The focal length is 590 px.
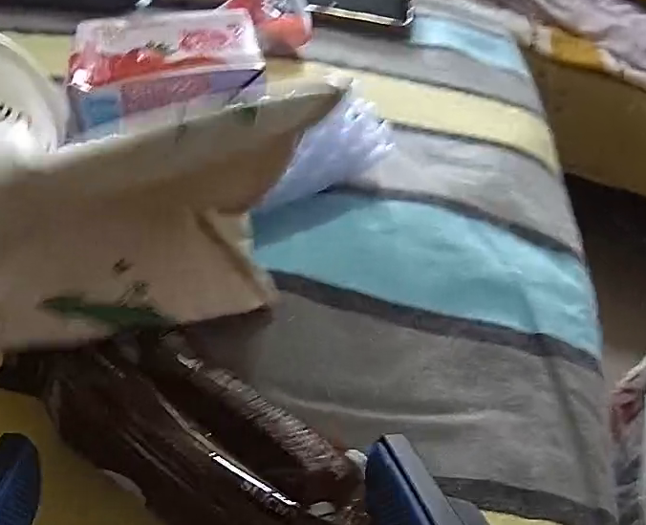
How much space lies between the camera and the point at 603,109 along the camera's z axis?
0.735 m

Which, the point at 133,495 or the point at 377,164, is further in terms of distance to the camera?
the point at 377,164

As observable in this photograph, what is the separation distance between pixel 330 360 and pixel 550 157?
162 mm

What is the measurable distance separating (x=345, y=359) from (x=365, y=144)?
81 millimetres

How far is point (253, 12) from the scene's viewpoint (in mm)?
269

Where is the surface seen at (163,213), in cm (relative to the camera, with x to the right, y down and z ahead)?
(-3.3, -1.0, 11.9)

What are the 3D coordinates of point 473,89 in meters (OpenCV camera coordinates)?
(0.080, -0.088, 0.289)

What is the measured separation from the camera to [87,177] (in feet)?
0.325

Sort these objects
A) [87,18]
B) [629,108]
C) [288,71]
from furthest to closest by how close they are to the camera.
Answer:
[629,108]
[87,18]
[288,71]

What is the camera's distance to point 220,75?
0.649 ft

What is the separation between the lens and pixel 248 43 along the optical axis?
0.212m

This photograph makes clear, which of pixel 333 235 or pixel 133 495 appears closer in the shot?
pixel 133 495

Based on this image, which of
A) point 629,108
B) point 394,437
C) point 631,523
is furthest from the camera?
point 629,108

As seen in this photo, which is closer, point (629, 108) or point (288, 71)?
point (288, 71)

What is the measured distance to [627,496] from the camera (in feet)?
0.518

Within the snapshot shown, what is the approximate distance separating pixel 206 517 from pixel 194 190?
6.7 cm

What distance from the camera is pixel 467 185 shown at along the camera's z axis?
219mm

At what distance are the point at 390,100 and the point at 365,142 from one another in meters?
0.071

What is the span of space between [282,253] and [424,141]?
3.73 inches

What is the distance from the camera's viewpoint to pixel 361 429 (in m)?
0.143

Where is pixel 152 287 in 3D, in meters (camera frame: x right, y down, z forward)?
(-0.038, 0.005, 0.128)

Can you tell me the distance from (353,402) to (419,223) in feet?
0.242

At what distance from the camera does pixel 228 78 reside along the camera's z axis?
7.84 inches
